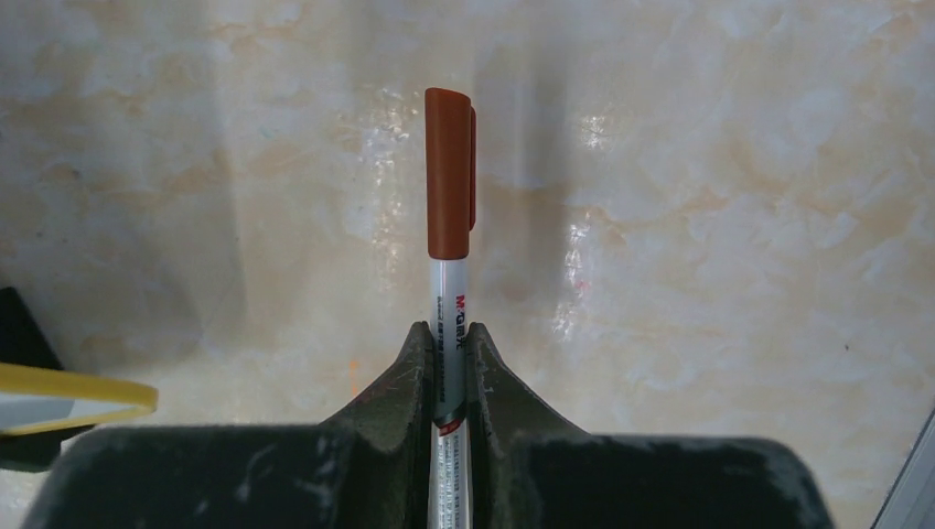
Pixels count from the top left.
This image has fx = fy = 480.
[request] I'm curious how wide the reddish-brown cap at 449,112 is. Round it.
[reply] 1 centimeter
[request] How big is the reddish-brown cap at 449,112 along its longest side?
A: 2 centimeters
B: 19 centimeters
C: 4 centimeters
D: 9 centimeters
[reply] C
